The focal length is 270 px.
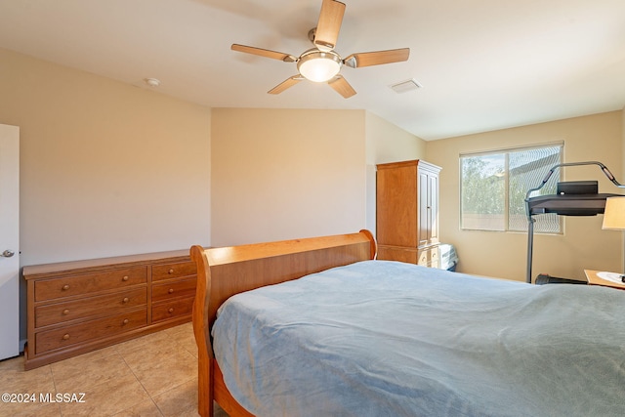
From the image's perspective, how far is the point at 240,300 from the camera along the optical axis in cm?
149

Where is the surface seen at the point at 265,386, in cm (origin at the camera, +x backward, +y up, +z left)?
(-117, -76, 20)

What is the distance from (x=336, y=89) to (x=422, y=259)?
8.46 feet

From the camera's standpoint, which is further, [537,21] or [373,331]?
[537,21]

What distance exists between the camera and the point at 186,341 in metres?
2.64

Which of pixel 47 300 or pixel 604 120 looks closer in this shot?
pixel 47 300

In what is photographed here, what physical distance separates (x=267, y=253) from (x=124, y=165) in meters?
2.24

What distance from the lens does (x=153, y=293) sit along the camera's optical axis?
2801mm

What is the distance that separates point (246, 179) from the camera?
3779mm

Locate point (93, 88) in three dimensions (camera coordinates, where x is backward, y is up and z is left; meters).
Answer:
(-2.83, 1.24, 2.27)

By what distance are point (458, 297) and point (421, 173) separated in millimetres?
2512

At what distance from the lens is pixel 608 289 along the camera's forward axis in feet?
5.03

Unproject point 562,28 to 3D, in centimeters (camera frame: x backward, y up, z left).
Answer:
(-209, 137, -190)

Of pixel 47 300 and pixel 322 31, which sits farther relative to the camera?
pixel 47 300

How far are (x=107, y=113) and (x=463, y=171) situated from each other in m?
5.54

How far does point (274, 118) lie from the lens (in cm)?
380

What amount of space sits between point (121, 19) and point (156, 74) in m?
0.87

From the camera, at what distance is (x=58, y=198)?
103 inches

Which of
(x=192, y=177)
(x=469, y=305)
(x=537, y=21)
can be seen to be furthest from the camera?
(x=192, y=177)

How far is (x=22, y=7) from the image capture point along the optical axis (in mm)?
1880

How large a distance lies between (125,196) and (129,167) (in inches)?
13.0

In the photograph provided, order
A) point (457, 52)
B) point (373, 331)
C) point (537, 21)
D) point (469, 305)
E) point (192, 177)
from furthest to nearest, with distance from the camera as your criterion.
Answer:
1. point (192, 177)
2. point (457, 52)
3. point (537, 21)
4. point (469, 305)
5. point (373, 331)

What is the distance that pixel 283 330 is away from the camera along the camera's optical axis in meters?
1.19
